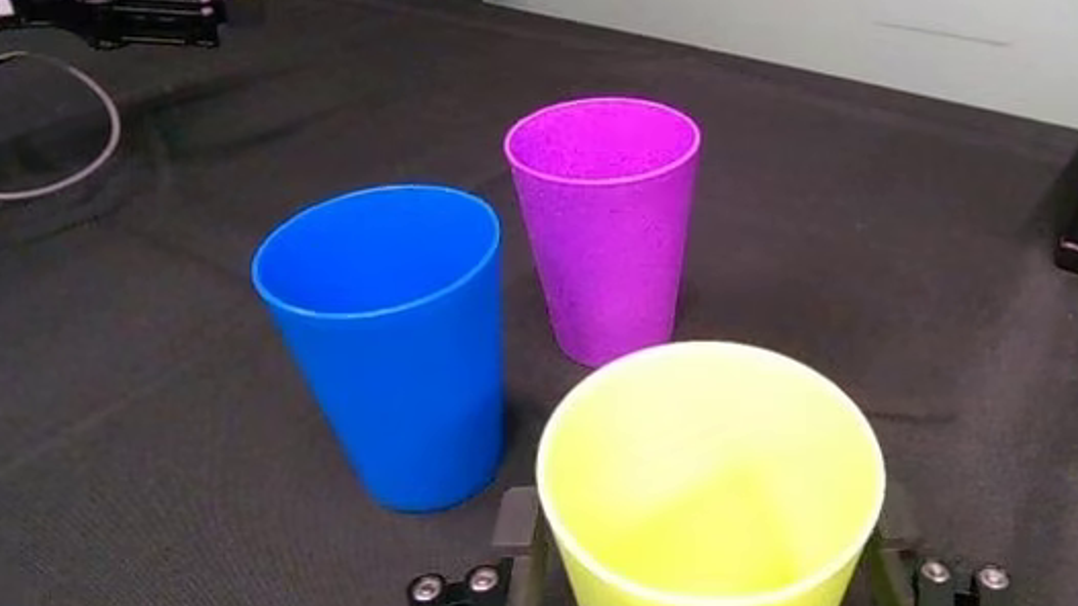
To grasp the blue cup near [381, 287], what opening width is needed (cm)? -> Somewhere near 5.4 centimeters.
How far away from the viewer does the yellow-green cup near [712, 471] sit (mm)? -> That's 179 millimeters.
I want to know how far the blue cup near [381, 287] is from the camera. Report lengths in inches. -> Maybe 9.8 inches.
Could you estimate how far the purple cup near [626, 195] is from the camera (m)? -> It's 0.240 meters away.
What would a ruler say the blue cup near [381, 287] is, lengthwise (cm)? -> I'd say 9.2 centimeters.
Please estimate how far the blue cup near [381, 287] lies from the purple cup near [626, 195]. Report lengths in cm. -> Looks like 8.2 centimeters.
